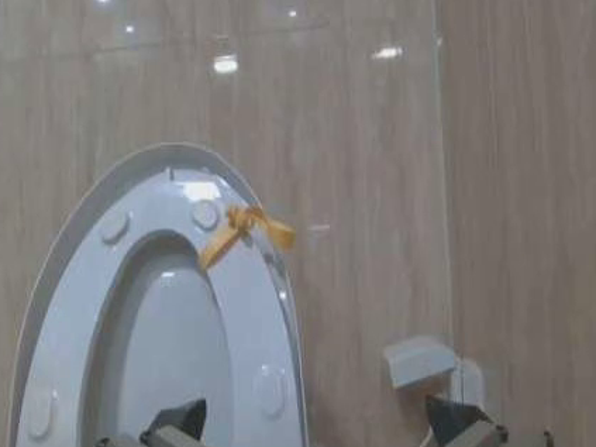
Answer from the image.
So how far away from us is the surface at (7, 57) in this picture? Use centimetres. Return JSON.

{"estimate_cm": 97.6}

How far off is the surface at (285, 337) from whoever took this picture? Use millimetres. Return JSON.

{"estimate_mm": 579}

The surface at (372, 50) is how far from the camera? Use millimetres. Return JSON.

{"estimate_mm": 959}

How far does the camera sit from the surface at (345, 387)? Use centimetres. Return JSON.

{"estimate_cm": 92.0}

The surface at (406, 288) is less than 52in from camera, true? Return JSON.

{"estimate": true}

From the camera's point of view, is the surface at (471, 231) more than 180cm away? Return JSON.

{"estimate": false}

